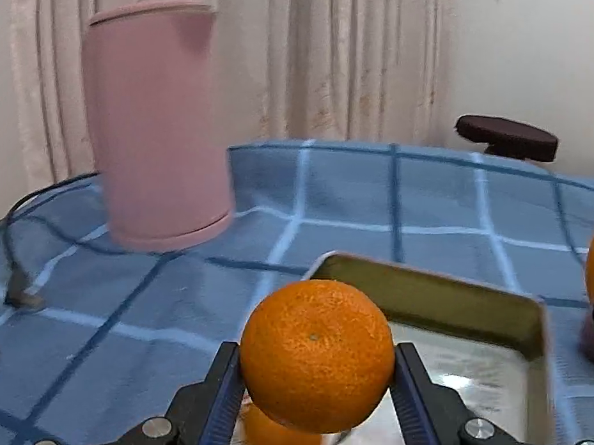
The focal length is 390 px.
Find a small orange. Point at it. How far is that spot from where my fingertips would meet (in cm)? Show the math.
Where the fingertips would meet: pixel (313, 354), depth ≈ 13.1 cm
Small orange: pixel (315, 346), depth ≈ 10.0 cm
Forward = object depth - fingertip depth = 10.0 - 13.1 = -3.1 cm
Right of the fingertips ≈ 0.1 cm
Down from the fingertips ≈ -1.0 cm
Total distance = sqrt(forward^2 + right^2 + down^2) = sqrt((-3.1)^2 + 0.1^2 + (-1.0)^2) = 3.3 cm
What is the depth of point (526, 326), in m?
0.224
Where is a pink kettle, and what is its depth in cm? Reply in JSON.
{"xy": [148, 92], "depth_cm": 28.9}
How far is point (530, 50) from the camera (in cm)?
202.8
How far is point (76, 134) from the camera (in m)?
0.773
